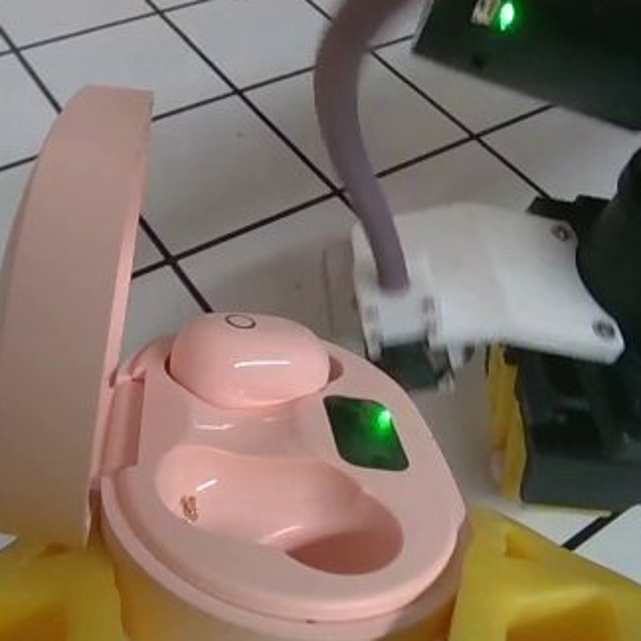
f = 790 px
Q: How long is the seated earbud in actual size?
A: 0.8 inches
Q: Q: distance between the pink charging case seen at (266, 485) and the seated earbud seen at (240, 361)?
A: 0.7 inches
